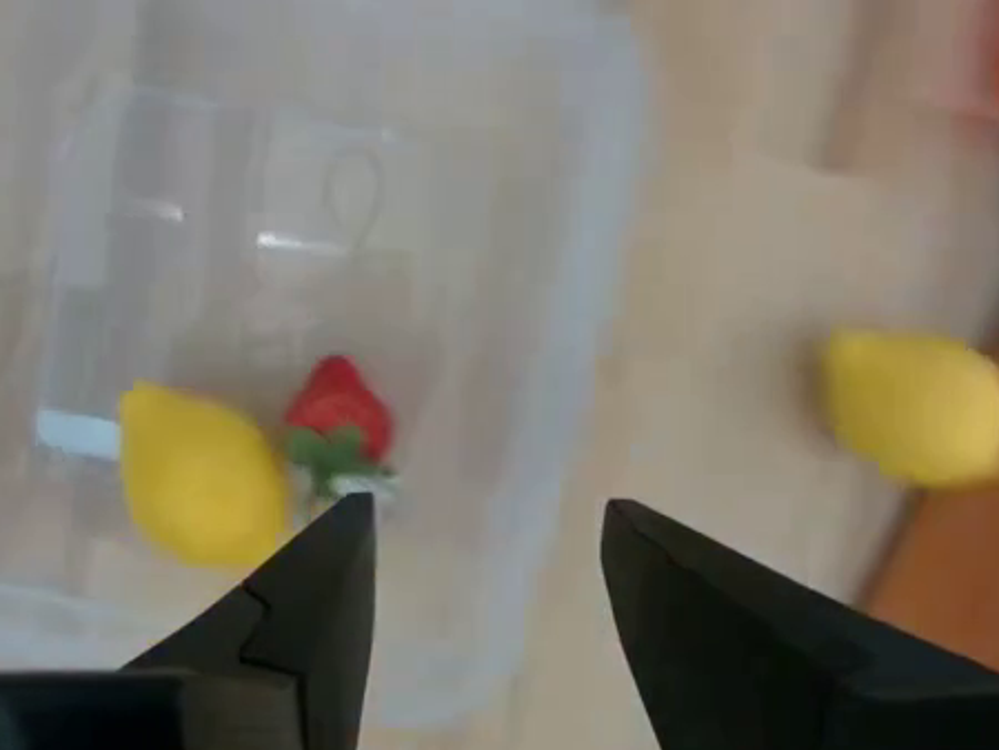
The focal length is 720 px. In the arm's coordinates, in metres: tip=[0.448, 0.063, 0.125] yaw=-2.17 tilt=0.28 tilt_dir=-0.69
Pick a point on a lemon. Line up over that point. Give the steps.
Lemon: at (922, 402)
Spot straight below the gripper: (436, 431)
Gap right in the picture ≈ 0.134 m
Gap up in the picture ≈ 0.013 m
Picture right, in the arm's axes = (cos(yaw), sin(yaw)) = (cos(-2.17), sin(-2.17)) = (-0.564, -0.826)
Picture up, in the arm's axes = (-sin(yaw), cos(yaw)) = (0.826, -0.564)
Move = gap right × picture right + gap up × picture up = 0.134 × (-0.564, -0.826) + 0.013 × (0.826, -0.564) = (-0.065, -0.118) m
Goal = tip + move = (0.448, 0.063) + (-0.065, -0.118) = (0.383, -0.055) m
Length of the move = √((-0.065)² + (-0.118)²) = 0.135 m
Lined up before the move (within 0.02 m)? 0.135 ≥ 0.02, so no
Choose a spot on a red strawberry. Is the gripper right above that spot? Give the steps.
Red strawberry: at (336, 402)
Spot straight below the gripper: (436, 431)
Gap right in the picture ≈ -0.029 m
Gap up in the picture ≈ 0.013 m
Picture right, in the arm's axes = (cos(yaw), sin(yaw)) = (cos(-2.17), sin(-2.17)) = (-0.564, -0.826)
Picture up, in the arm's axes = (-sin(yaw), cos(yaw)) = (0.826, -0.564)
Move = gap right × picture right + gap up × picture up = -0.029 × (-0.564, -0.826) + 0.013 × (0.826, -0.564) = (0.027, 0.017) m
Goal = tip + move = (0.448, 0.063) + (0.027, 0.017) = (0.475, 0.080) m
Length of the move = √(0.027² + 0.017²) = 0.032 m
Lined up (within 0.02 m)? 0.032 ≥ 0.02, so no
